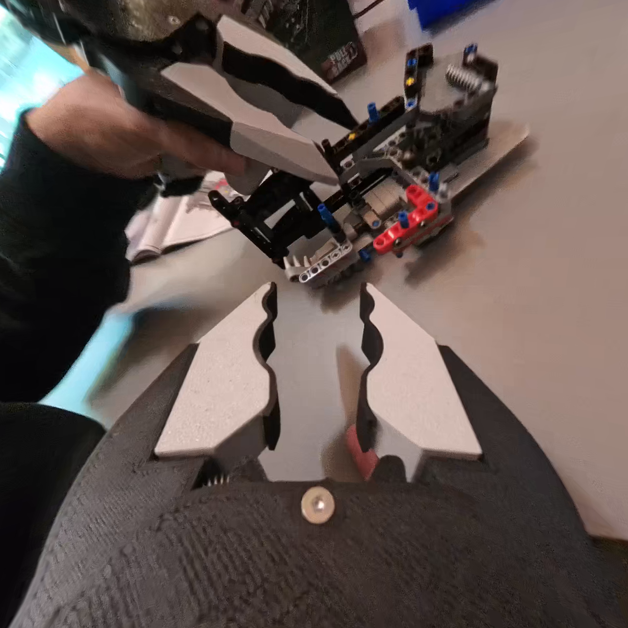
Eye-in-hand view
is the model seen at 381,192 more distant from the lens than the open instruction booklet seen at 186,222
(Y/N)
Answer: N
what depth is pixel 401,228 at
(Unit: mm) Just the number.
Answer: 150
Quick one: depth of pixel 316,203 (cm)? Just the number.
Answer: 18.3
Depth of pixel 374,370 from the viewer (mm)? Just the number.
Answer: 82
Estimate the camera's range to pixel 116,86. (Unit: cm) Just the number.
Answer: 16.5
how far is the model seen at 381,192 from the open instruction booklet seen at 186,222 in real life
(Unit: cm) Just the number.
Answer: 29.6
